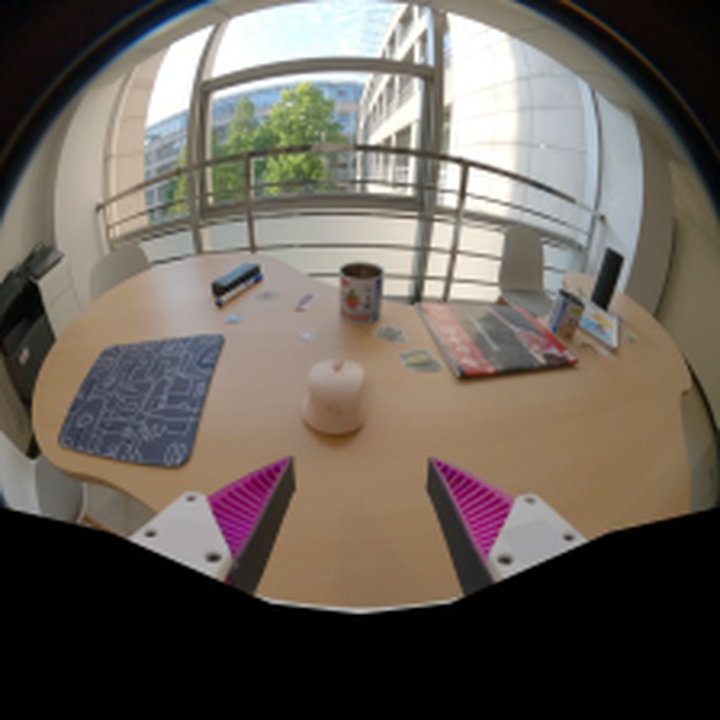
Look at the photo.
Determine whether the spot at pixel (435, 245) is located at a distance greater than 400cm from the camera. no
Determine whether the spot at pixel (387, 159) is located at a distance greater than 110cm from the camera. yes
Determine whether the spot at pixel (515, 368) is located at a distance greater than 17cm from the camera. yes
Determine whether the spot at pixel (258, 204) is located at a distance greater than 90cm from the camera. yes
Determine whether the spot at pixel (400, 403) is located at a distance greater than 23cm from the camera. yes
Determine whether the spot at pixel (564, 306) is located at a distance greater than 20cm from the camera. yes
